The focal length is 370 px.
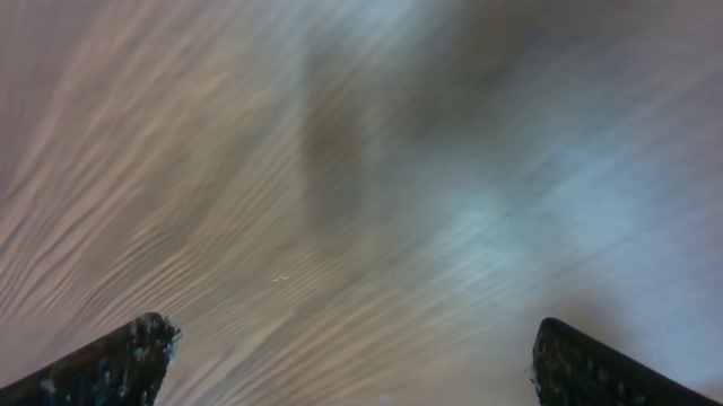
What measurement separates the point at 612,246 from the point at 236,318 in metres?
0.213

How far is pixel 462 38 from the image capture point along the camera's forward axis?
0.128 m

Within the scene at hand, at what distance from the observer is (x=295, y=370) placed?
255mm

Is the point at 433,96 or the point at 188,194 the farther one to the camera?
the point at 188,194

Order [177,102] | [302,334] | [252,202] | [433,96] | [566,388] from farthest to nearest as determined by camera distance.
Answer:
[302,334] > [252,202] > [177,102] > [433,96] > [566,388]

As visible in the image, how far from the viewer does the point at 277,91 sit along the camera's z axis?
5.95 inches

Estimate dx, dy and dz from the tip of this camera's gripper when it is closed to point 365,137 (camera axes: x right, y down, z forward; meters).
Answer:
(0.003, -0.062, 0.059)

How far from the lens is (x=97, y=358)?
7.0cm

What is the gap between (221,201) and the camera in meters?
0.188

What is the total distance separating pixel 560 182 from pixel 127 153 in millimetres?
203

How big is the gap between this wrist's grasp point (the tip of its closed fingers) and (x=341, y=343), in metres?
0.145

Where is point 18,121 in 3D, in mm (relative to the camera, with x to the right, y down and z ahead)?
(-175, -41, 187)

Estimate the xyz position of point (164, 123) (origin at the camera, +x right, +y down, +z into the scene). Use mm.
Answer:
(-90, -36, 170)

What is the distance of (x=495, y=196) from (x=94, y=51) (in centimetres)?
18.5

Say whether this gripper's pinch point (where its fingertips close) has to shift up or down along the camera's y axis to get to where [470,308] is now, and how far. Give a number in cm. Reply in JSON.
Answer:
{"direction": "down", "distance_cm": 2.1}

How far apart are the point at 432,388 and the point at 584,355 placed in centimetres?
18.1

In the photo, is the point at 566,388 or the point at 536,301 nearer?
the point at 566,388

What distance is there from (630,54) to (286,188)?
143 mm

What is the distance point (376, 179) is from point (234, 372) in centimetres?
20.3

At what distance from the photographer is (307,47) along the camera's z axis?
5.50 inches

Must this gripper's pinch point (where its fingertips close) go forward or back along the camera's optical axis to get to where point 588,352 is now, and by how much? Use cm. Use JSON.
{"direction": "back", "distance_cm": 1.9}

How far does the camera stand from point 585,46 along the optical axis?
12.1 cm

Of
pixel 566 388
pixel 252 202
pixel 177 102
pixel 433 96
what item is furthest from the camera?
pixel 252 202

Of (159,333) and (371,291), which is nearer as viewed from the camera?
(159,333)

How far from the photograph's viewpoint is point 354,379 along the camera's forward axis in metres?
0.247

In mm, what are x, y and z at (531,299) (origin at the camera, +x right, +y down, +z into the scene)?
(86, 49, 182)

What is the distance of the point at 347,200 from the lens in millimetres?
172
